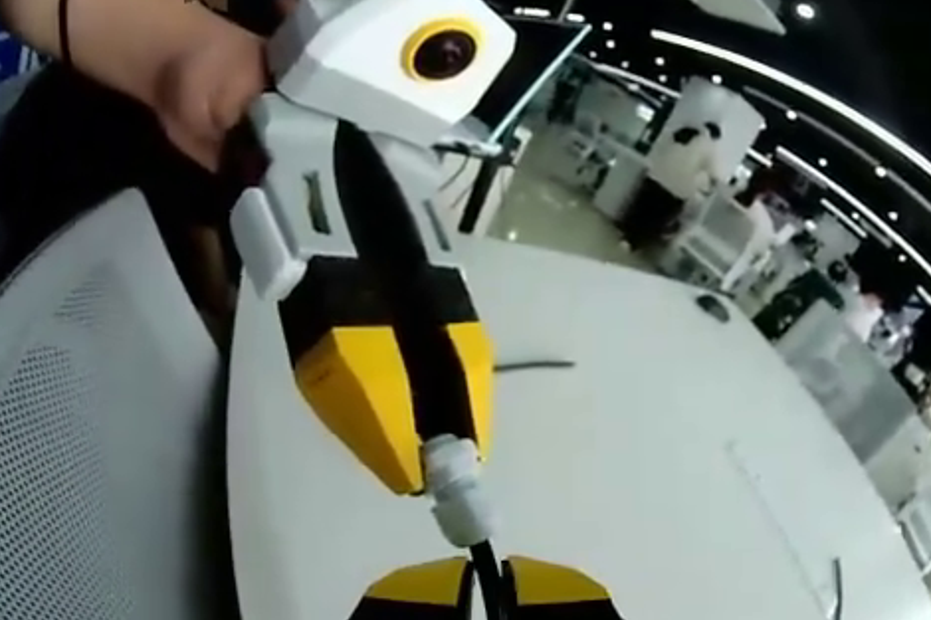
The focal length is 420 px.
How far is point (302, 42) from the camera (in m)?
0.091
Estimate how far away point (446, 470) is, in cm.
10.9
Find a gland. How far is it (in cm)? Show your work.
Position in the image: (454, 476)
Edge pixels: (429, 497), (482, 485)
Size in pixels = √((482 − 429)² + (497 − 485)²) = 54 px
Actual size ≈ 1.4 cm
Depth = focal length × actual size / size in pixels = 420 × 1.4 / 54 = 10.9 cm
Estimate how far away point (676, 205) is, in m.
3.053
